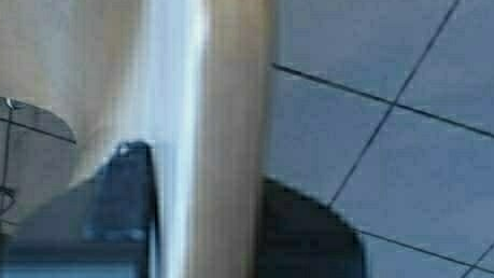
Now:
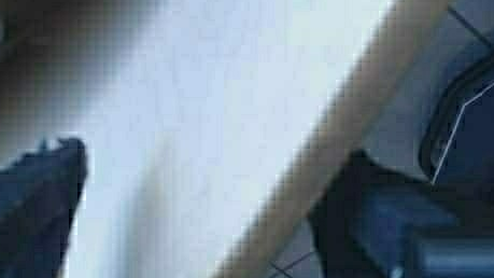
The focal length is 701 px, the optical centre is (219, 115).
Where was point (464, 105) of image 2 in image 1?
out of view
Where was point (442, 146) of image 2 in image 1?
out of view
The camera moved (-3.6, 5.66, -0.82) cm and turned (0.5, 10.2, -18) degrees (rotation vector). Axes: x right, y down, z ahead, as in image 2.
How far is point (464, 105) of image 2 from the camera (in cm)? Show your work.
In image 1: out of view, so can't triangulate
Depth by eye ≈ 104.1 cm
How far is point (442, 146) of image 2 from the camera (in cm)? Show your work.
In image 1: out of view, so can't triangulate
Depth by eye ≈ 109.7 cm
